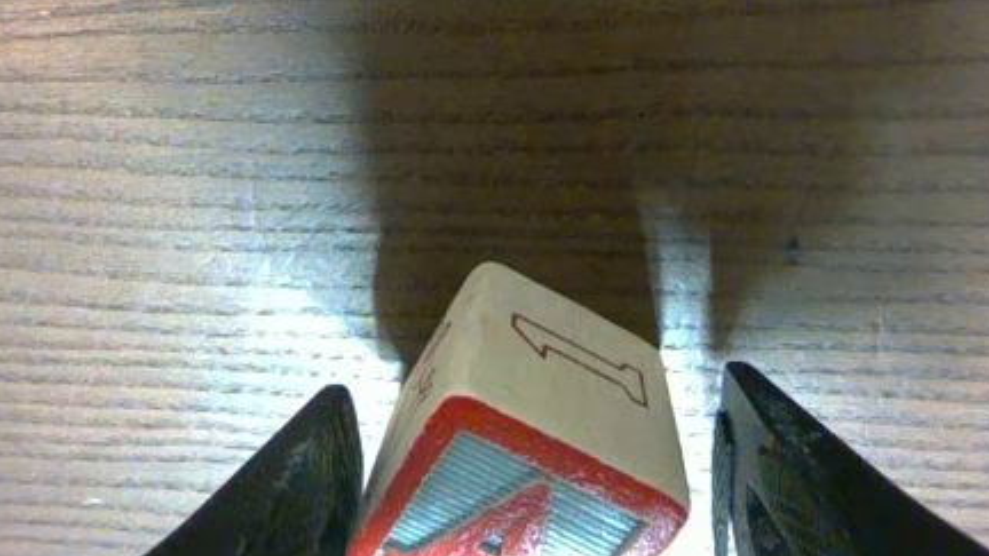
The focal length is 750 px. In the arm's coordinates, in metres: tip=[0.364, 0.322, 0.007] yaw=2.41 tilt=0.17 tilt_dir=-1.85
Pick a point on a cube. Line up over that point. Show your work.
Cube: pixel (529, 488)
Spot straight below the gripper: (517, 440)
Gap right in the image ≈ 0.002 m
Gap up in the image ≈ 0.002 m
Image right, in the arm's axes = (cos(yaw), sin(yaw)) = (cos(2.41), sin(2.41)) = (-0.744, 0.668)
Image up, in the arm's axes = (-sin(yaw), cos(yaw)) = (-0.668, -0.744)
Move = gap right * image right + gap up * image up = 0.002 * (-0.744, 0.668) + 0.002 * (-0.668, -0.744) = (-0.003, 0.000) m
Target = tip + move = (0.364, 0.322) + (-0.003, 0.000) = (0.361, 0.322) m
Length of the move = sqrt((-0.003)^2 + 0.000^2) = 0.003 m
Lined up before moving (within 0.02 m)? 0.003 < 0.02, so yes
